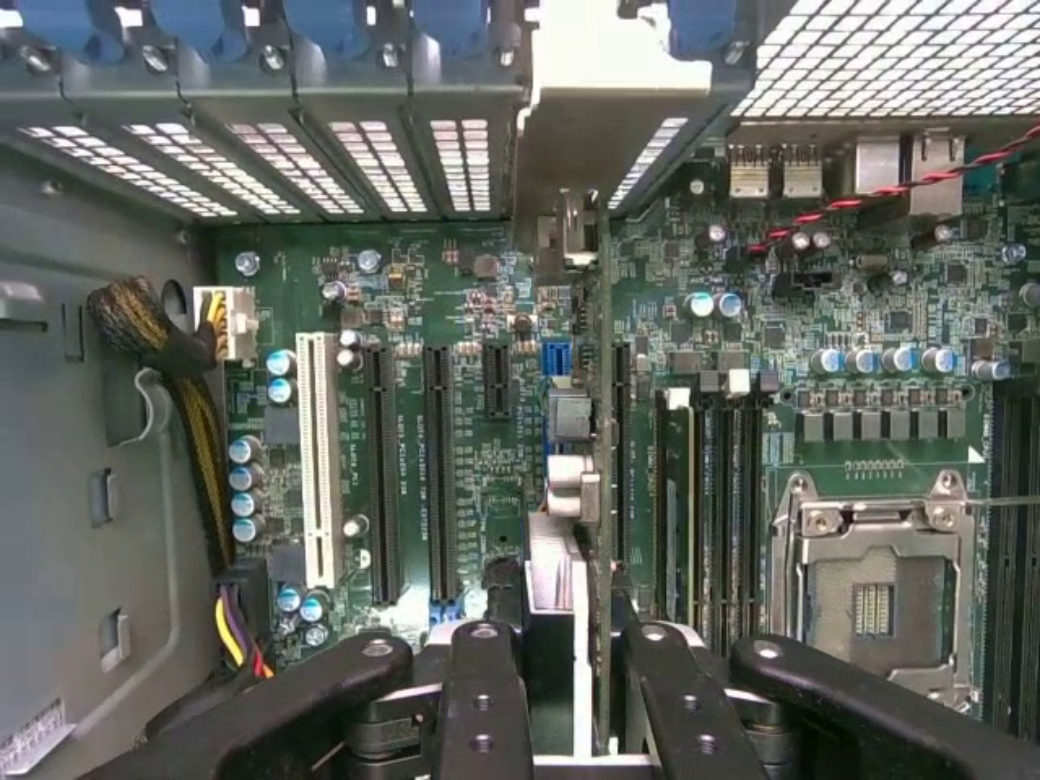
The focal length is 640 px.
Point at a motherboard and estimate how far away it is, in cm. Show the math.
Pixel: (806, 467)
Edge pixels: (227, 425), (1022, 447)
Size in the image = sqrt((1022 - 227)^2 + (447 - 425)^2) = 795 px
Actual size ≈ 28.4 cm
Distance = focal length * actual size / size in the image = 640 * 28.4 / 795 = 22.9 cm
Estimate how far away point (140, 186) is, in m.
0.165
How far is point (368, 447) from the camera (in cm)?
22.1
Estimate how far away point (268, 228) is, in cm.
21.8
